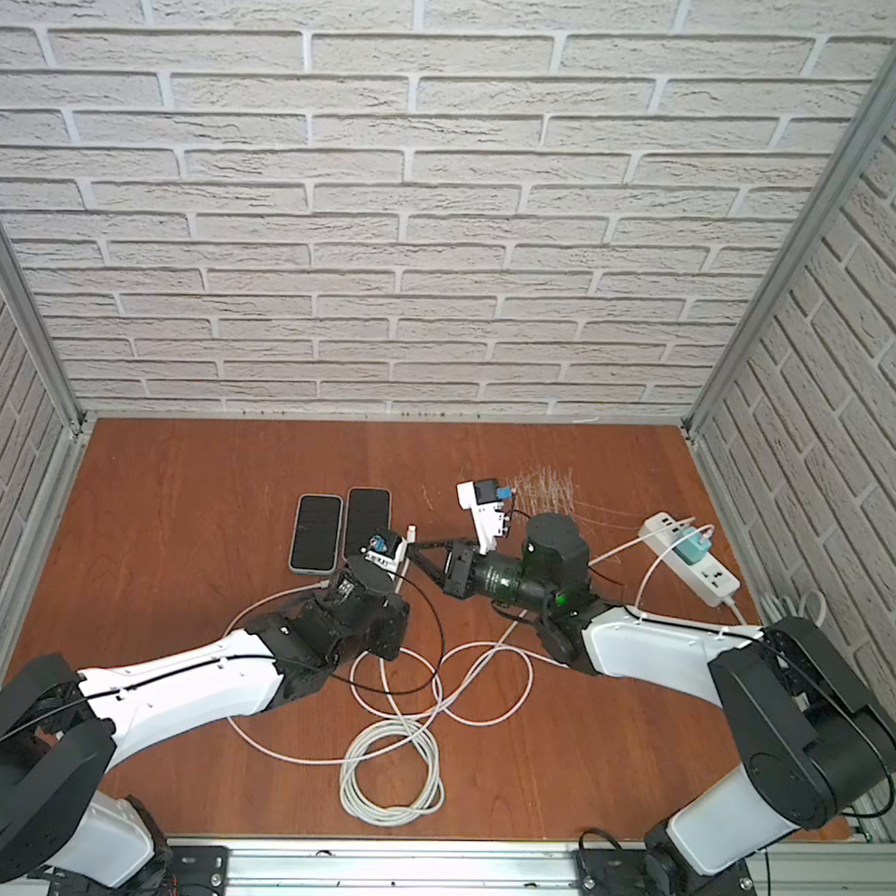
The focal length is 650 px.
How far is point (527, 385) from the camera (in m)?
1.213
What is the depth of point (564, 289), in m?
1.063
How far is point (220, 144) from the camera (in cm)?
88.1
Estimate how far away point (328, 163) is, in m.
0.902
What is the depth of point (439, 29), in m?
0.775
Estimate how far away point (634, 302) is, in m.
1.073
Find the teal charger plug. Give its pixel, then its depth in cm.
(692, 549), 97.5 cm
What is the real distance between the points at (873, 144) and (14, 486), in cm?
132.5
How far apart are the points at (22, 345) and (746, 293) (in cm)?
118.8
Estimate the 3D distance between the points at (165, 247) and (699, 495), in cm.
97.7
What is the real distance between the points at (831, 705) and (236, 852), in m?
0.652
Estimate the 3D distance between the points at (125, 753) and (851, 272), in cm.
106.4
